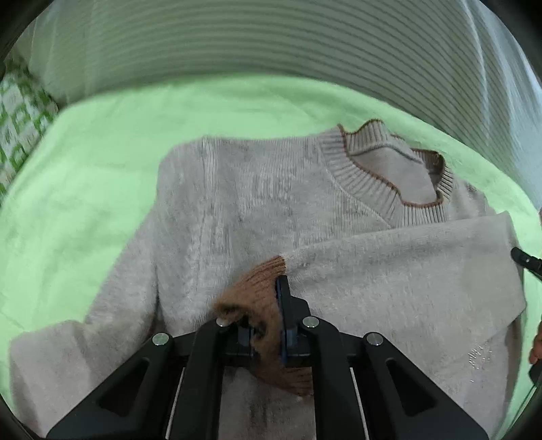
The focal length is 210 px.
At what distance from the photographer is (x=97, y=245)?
0.134m

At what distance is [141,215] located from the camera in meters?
0.143

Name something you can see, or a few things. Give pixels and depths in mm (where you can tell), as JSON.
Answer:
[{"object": "striped cover", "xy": [271, 40]}, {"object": "sweater", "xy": [257, 210], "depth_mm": 166}]

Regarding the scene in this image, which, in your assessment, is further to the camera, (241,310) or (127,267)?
(127,267)

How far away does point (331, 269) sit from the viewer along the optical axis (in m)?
0.141

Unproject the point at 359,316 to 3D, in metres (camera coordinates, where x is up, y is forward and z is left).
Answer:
(-0.065, 0.129, -0.066)

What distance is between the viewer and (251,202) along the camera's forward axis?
0.168 m

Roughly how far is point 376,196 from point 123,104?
31.0 cm

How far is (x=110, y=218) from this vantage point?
0.142 m

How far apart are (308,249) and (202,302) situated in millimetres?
79

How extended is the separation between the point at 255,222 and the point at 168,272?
0.250 ft

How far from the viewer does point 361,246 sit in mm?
142

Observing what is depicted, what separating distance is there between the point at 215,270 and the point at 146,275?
5.4 centimetres

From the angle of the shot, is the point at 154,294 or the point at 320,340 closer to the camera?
the point at 320,340

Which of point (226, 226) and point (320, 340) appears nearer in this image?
point (320, 340)

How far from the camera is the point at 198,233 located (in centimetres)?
14.7

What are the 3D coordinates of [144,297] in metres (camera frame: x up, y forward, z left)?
(-0.051, 0.123, 0.088)

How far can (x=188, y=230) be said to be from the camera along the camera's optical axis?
147 mm
